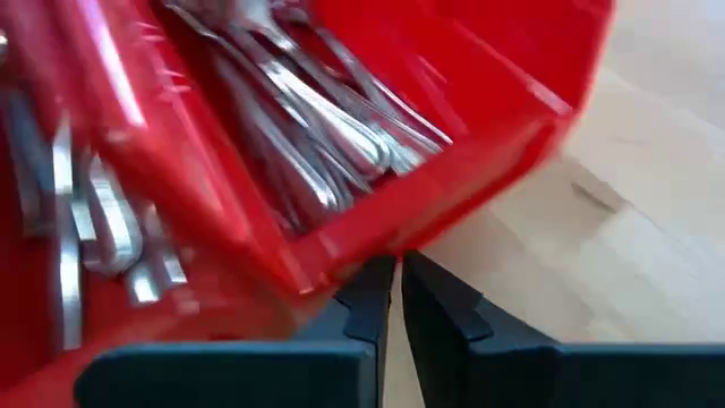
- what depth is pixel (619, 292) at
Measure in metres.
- 0.131 m
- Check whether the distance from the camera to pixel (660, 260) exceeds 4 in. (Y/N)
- Y
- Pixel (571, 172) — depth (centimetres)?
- 15.5 cm
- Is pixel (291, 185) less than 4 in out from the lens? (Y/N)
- N
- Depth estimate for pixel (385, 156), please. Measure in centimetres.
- 15.2 cm
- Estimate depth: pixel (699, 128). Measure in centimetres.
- 15.8 cm
